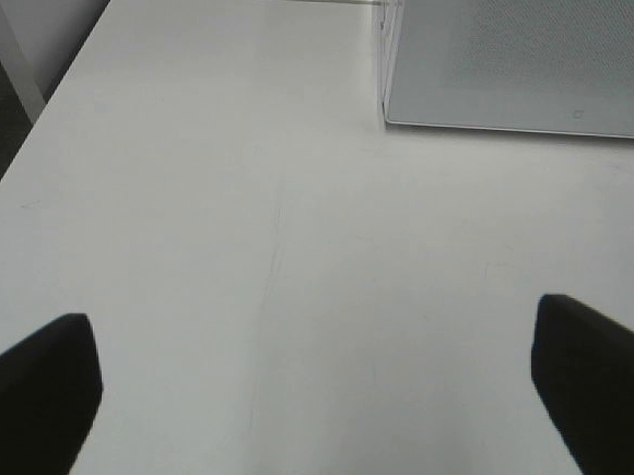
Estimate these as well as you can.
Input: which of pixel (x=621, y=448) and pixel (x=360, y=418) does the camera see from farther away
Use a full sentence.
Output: Of pixel (x=621, y=448) and pixel (x=360, y=418), the one with the larger depth is pixel (x=360, y=418).
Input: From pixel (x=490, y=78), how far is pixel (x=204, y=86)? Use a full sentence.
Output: A straight line from pixel (x=490, y=78) to pixel (x=204, y=86) would be 30.8 centimeters long.
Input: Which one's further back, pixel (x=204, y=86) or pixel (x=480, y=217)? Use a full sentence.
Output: Ranking pixel (x=204, y=86) and pixel (x=480, y=217) by depth, the farther comes out as pixel (x=204, y=86).
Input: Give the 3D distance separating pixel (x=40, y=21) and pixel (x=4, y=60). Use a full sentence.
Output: Going straight from pixel (x=40, y=21) to pixel (x=4, y=60) covers 7.2 centimeters.
